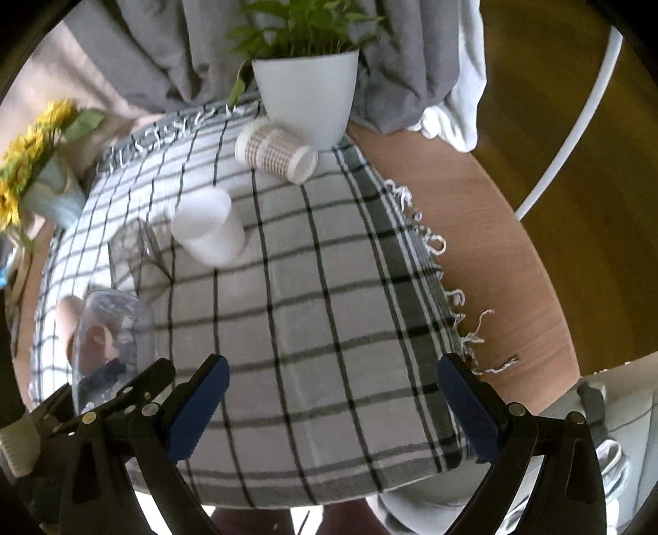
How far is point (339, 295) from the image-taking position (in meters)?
0.244

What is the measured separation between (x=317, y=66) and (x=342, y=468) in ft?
1.330

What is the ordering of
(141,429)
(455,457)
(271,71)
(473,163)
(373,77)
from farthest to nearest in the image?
(473,163)
(373,77)
(271,71)
(455,457)
(141,429)

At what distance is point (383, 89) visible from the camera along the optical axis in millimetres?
314

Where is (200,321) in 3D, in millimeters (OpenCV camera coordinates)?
(-136, 40, 235)

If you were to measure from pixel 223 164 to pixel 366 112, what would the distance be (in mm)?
249

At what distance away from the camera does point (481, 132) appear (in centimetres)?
30.8

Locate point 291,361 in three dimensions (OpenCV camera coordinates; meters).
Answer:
(-0.037, 0.071, 0.219)

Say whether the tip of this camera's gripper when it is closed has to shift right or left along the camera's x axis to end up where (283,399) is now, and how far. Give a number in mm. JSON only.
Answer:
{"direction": "left", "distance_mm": 45}

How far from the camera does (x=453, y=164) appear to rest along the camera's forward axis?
338 mm

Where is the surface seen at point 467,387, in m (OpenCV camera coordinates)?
(0.050, 0.039, 0.079)

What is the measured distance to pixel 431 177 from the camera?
0.322m

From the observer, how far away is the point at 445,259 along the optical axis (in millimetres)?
264

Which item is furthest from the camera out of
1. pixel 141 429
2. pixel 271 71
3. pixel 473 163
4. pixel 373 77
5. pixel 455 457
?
pixel 473 163

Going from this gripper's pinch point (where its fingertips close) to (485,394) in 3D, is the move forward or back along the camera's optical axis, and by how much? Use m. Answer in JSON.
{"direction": "back", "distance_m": 0.058}

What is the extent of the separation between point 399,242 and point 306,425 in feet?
0.676

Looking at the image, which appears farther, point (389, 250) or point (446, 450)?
point (389, 250)

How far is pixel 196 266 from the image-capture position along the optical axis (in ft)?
0.858

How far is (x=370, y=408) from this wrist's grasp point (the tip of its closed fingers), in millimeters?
107

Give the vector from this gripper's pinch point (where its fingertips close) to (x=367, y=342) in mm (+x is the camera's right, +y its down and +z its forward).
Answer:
(30, 18, 95)

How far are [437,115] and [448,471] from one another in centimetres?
49.7

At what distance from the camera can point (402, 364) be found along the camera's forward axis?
0.215 m

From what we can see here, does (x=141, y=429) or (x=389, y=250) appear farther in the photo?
(x=389, y=250)

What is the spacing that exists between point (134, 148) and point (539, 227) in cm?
74.9

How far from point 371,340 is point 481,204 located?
25.2 centimetres

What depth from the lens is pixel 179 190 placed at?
318 millimetres

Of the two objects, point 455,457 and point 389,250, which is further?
point 389,250
